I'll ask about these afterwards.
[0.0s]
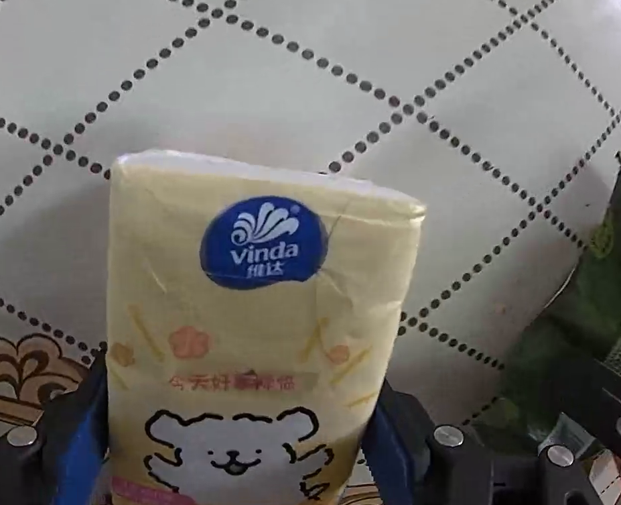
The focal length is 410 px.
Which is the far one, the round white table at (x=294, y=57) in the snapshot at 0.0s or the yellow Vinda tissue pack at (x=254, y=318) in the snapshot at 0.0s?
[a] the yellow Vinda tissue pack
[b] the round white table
b
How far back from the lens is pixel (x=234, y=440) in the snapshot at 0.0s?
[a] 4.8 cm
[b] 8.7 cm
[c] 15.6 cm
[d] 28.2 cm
b
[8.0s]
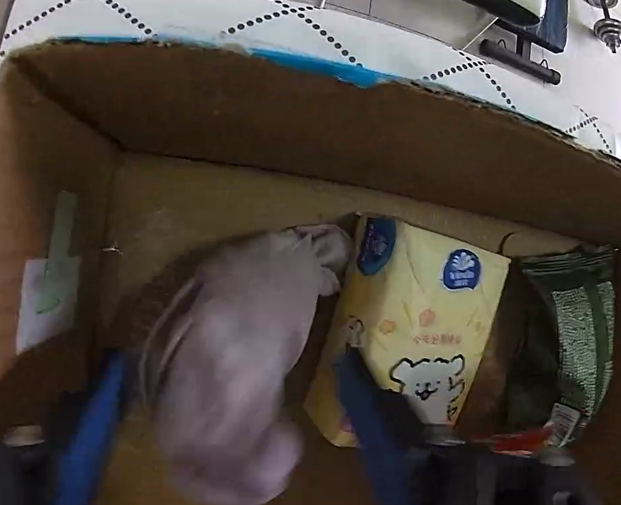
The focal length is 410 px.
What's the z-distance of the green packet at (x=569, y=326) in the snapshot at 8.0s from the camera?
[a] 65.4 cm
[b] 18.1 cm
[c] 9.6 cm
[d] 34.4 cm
b
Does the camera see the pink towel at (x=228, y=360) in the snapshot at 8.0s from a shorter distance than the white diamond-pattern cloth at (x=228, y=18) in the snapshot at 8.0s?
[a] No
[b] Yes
b
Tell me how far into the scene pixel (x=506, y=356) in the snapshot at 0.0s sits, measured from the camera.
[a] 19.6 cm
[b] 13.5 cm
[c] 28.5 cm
b
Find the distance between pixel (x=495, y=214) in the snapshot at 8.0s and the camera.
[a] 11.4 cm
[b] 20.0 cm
b
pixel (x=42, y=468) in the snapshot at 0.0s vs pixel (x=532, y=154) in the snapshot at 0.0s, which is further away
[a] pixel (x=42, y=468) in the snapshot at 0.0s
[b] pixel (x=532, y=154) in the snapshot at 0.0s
b
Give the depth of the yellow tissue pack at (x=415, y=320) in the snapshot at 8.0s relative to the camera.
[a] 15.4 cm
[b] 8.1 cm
a
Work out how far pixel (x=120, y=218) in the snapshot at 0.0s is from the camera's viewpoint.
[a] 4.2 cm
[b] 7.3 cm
b
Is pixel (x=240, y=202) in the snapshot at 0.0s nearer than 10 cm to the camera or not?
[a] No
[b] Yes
b
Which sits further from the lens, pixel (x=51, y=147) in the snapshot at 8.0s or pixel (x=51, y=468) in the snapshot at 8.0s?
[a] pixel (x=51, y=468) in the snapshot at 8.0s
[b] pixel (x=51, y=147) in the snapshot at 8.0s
b
